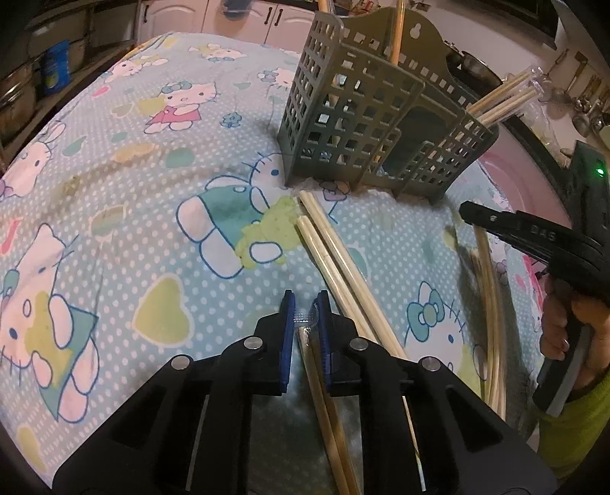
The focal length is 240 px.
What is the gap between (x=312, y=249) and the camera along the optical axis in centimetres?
14.2

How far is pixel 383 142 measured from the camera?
0.155 metres

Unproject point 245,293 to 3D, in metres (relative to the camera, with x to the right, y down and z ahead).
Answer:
(-0.030, 0.026, 0.116)

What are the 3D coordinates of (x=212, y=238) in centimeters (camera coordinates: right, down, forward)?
(-5.1, -0.3, 12.5)

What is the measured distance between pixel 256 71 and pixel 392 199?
271 mm

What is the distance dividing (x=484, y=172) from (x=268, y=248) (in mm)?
547

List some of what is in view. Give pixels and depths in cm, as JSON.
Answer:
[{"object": "grey lattice utensil holder", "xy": [378, 126], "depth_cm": 14.1}, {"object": "blue Hello Kitty cloth", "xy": [134, 190], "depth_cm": 11.9}]

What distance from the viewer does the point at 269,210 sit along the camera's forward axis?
0.148 m

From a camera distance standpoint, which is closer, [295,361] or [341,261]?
[295,361]

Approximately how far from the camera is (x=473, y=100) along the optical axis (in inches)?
6.35

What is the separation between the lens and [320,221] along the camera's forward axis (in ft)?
0.499

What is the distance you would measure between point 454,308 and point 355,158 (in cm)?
14.5

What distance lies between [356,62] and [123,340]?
186 mm

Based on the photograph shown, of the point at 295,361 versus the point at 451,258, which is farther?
the point at 451,258

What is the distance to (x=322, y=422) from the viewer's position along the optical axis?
9.2 centimetres

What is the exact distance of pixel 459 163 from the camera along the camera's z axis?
0.183 m

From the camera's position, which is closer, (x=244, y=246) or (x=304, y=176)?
(x=244, y=246)

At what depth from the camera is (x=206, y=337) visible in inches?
3.86
